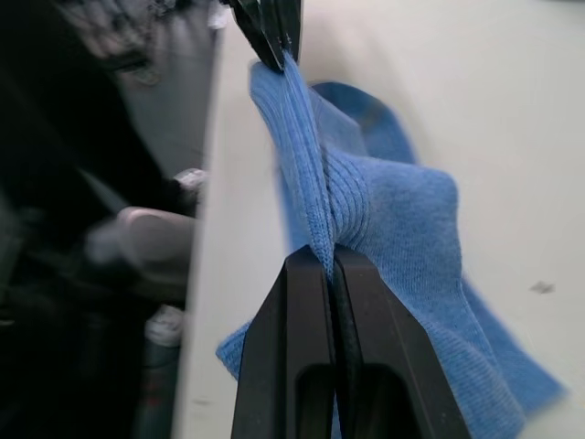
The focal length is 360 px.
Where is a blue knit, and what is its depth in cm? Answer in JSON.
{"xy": [356, 192], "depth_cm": 10.5}
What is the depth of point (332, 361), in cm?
5.8
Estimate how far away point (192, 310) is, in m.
0.179
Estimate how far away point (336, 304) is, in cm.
7.3
